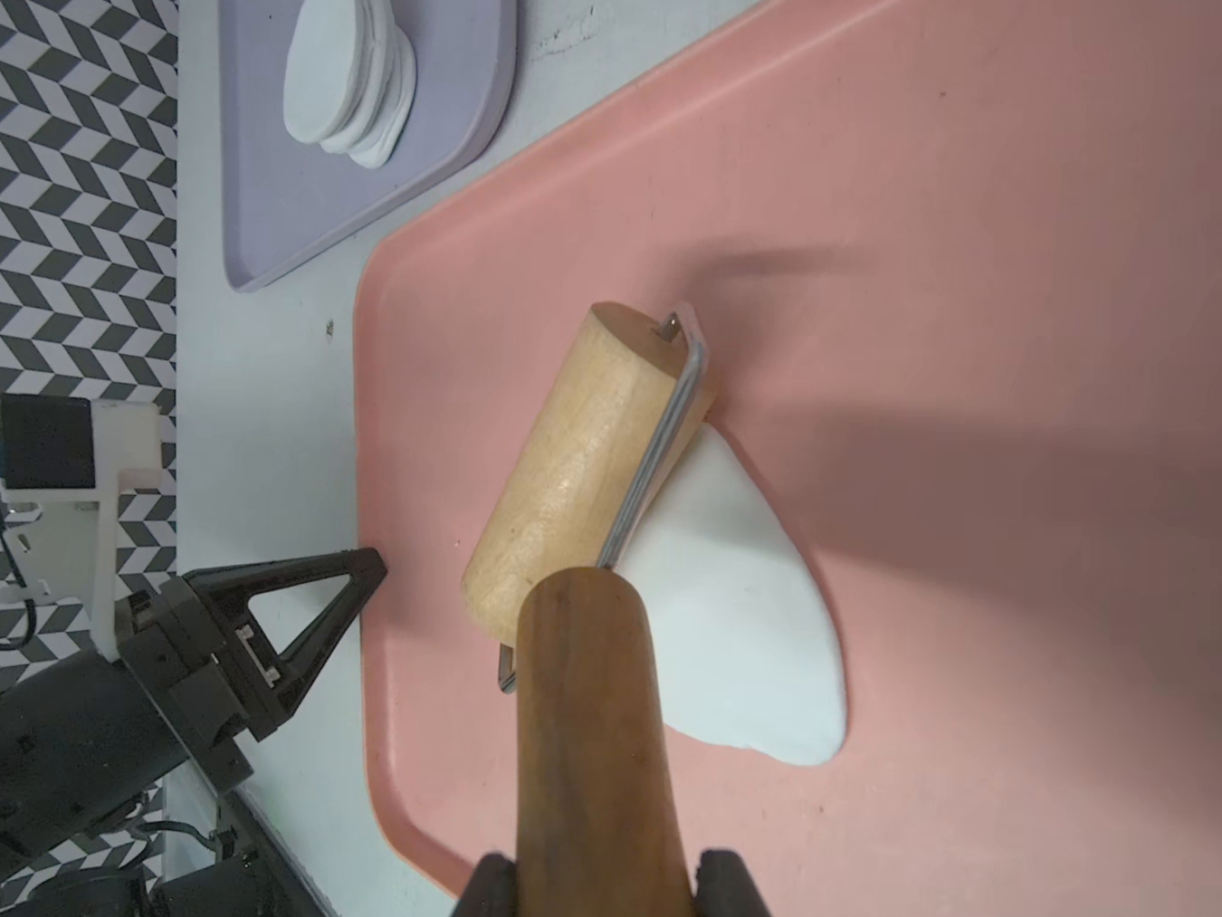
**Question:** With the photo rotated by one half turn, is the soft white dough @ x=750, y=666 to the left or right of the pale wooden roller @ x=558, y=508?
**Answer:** Left.

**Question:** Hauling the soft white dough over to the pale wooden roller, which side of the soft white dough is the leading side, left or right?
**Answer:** Left.

